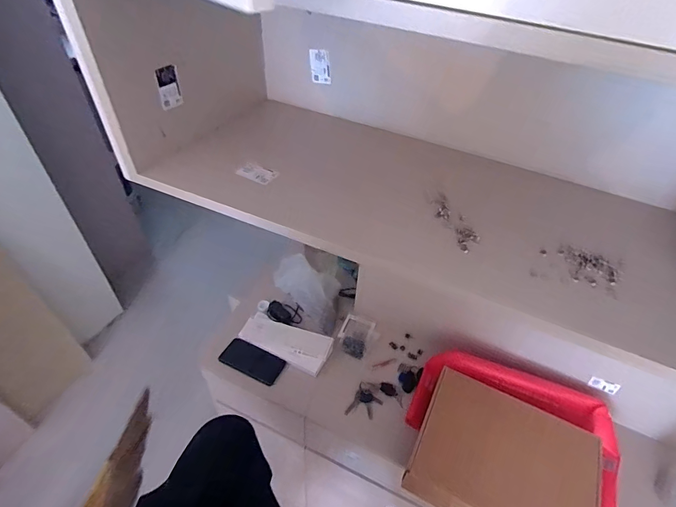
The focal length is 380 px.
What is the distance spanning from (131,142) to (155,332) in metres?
1.90

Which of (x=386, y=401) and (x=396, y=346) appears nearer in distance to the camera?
(x=386, y=401)

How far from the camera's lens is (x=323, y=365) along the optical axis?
1022 mm

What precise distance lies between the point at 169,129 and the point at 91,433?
1.88 meters

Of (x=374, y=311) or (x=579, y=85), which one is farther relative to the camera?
(x=374, y=311)

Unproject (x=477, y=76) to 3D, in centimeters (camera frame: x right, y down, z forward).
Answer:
(26.6, -33.6, 70.5)

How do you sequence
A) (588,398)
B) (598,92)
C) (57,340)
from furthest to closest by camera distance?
(57,340), (588,398), (598,92)

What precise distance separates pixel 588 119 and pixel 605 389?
61.8cm

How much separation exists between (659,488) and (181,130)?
1247mm

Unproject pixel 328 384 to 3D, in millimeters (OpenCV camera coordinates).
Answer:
(-21, 345, 999)

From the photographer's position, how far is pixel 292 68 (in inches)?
29.25

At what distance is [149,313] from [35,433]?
0.71 m

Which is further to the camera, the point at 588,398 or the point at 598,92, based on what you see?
the point at 588,398

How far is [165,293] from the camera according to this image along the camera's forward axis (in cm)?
230.5

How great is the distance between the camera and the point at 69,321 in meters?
1.98

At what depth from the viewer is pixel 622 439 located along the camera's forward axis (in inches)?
35.78

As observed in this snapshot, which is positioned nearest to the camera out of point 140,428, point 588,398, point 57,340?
point 588,398

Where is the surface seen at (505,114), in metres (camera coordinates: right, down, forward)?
(0.327, -0.268, 0.716)

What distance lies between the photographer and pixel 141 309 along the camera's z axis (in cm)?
226.4

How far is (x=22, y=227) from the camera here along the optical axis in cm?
160.3

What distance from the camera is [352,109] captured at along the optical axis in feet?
2.59

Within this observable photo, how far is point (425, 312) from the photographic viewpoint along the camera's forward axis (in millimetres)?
1022

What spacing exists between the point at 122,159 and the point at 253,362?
1.957ft
